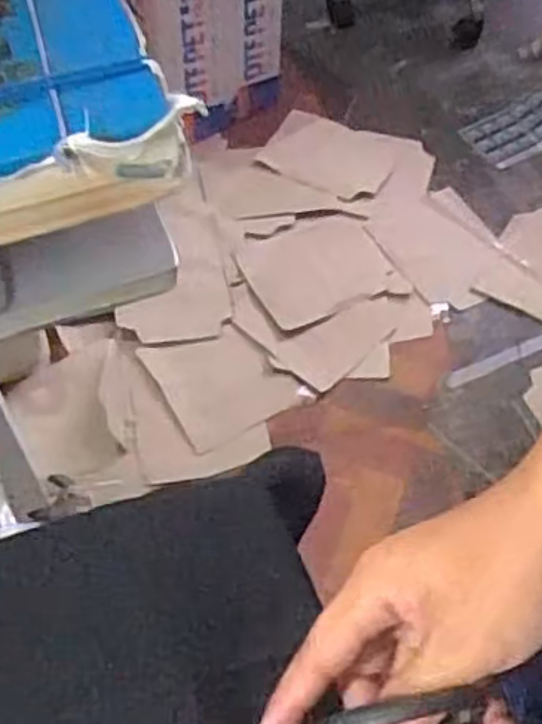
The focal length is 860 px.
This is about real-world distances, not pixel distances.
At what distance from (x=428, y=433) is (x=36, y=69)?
1.171 metres

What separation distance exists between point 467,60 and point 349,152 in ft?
1.530

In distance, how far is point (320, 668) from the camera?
13.92 inches

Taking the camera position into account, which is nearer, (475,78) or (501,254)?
(501,254)

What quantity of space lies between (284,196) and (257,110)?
11.22 inches

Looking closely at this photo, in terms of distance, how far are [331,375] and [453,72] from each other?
994 millimetres

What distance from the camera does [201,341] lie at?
157.3 cm

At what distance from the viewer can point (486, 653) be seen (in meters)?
0.323

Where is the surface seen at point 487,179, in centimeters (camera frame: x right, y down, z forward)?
(48.3, -40.8, 190.0)

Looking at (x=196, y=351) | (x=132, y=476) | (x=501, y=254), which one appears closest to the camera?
(x=132, y=476)

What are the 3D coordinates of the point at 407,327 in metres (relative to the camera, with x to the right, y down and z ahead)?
(0.257, -0.066, 1.618)

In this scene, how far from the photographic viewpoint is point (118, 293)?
1.761 ft

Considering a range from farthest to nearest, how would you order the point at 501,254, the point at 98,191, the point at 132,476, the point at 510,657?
1. the point at 501,254
2. the point at 132,476
3. the point at 98,191
4. the point at 510,657

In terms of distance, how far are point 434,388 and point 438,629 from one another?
49.00 inches

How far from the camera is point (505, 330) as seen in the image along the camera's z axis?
1.632 metres

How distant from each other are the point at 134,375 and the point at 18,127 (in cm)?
111.6

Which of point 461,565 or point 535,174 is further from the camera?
point 535,174

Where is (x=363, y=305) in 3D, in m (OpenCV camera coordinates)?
(0.178, -0.110, 1.655)

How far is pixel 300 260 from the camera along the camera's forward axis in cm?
171.7

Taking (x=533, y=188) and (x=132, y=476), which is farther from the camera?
(x=533, y=188)

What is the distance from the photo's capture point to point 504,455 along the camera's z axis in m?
1.481

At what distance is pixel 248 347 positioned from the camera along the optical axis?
5.155 feet

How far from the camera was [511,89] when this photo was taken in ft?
6.802
